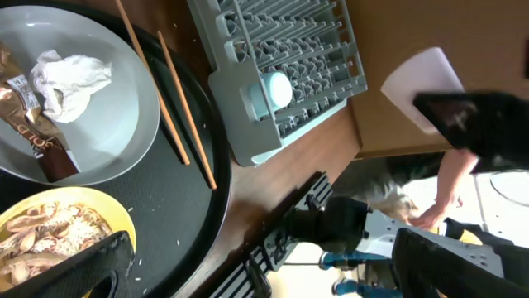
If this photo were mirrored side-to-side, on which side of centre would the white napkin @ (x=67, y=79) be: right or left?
right
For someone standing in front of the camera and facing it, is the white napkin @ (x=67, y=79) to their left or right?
right
